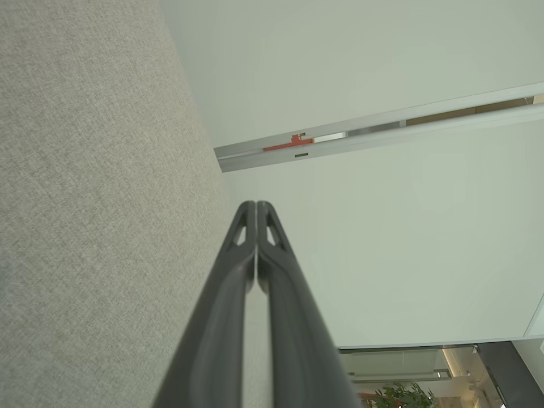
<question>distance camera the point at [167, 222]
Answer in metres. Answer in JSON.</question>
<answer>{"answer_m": 0.254}</answer>
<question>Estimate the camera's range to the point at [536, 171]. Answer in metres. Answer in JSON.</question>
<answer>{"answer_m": 0.743}</answer>
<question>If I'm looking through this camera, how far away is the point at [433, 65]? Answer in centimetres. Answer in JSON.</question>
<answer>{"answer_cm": 61.7}</answer>
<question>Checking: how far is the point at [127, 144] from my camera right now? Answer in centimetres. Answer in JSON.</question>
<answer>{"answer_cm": 21.3}</answer>
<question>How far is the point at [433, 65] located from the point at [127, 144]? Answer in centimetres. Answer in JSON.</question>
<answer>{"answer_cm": 67.1}</answer>
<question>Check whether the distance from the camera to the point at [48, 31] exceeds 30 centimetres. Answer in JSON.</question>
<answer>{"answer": false}</answer>
